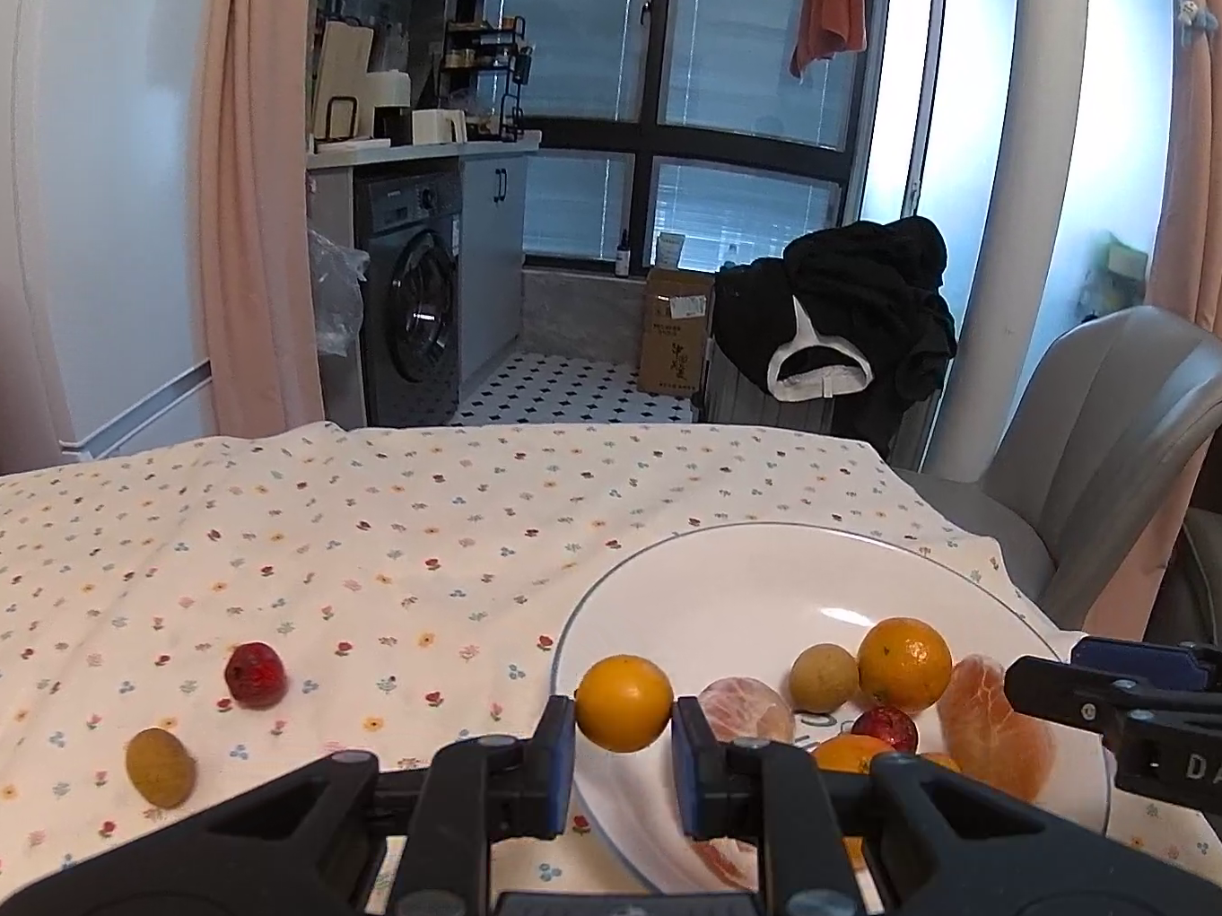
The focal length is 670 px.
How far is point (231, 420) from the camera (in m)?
1.010
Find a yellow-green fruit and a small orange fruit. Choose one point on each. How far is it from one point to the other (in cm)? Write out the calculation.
Yellow-green fruit: pixel (824, 674), depth ≈ 24.1 cm
Small orange fruit: pixel (625, 693), depth ≈ 15.2 cm
Offset in the image plane ≈ 7.5 cm
Depth offset = 24.1 - 15.2 = 8.9 cm
Straight-line distance = √(offset in the image plane² + depth offset²) = √(7.5² + 8.9²) = 11.6 cm
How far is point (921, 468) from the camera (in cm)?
124.1
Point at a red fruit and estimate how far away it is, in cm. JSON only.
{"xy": [257, 682], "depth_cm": 21.8}
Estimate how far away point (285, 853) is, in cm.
6.4
